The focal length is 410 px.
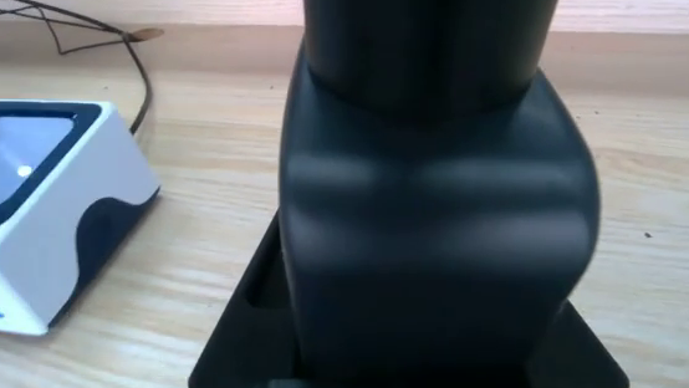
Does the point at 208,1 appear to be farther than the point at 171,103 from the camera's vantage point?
Yes

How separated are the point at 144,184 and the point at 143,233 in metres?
0.030

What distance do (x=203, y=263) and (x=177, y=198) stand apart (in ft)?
0.210

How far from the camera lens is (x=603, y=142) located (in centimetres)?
26.8

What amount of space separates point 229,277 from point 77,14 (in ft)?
1.624

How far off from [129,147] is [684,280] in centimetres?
30.1

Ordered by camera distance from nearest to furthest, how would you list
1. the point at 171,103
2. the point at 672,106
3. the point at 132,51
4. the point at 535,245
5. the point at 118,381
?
the point at 535,245, the point at 118,381, the point at 672,106, the point at 171,103, the point at 132,51

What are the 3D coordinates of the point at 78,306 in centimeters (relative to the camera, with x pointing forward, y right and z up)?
(21.0, -13.5, -5.8)

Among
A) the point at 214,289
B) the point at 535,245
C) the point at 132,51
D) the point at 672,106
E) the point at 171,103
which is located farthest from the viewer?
the point at 132,51

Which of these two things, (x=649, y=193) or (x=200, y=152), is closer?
(x=649, y=193)

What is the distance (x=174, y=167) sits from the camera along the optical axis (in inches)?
11.60

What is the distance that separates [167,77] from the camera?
0.404 meters

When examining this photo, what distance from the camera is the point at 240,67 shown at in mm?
402

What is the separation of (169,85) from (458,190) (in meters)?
0.398

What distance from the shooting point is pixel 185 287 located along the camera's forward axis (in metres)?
0.213

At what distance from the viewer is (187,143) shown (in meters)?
0.314

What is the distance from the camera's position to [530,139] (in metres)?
0.051

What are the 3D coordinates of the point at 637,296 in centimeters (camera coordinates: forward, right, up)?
(18.5, 13.7, -4.8)

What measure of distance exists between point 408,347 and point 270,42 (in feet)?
1.421

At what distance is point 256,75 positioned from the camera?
1.271 ft

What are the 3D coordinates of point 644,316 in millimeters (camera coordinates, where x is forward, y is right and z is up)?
(178, 136, -55)

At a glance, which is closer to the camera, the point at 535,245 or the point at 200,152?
the point at 535,245

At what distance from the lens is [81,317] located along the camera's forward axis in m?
0.205
